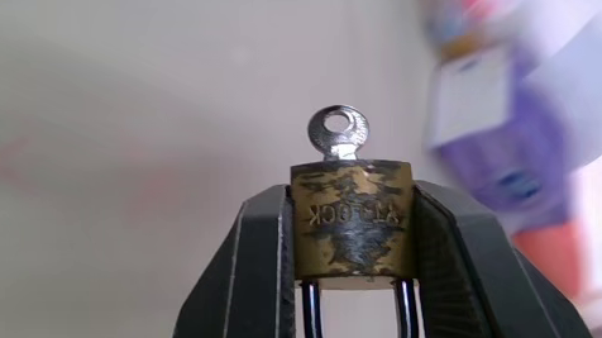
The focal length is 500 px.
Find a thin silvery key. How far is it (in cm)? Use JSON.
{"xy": [339, 131], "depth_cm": 10.1}
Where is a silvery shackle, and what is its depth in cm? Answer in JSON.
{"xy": [313, 323], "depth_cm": 8.6}
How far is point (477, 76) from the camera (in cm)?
34.9
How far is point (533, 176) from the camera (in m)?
0.351
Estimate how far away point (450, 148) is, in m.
0.354
